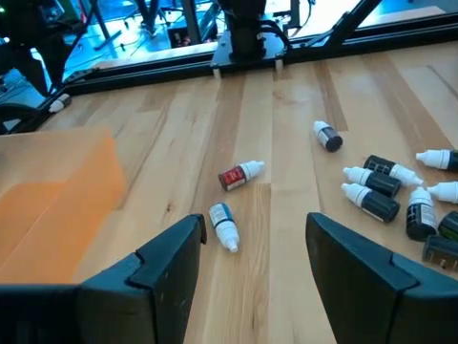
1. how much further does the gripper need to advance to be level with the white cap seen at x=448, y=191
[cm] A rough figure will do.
13cm or so.
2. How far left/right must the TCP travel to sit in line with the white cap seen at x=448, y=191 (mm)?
165mm right or so.
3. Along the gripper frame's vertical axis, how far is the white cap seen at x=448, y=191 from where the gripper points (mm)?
Move 40mm down.
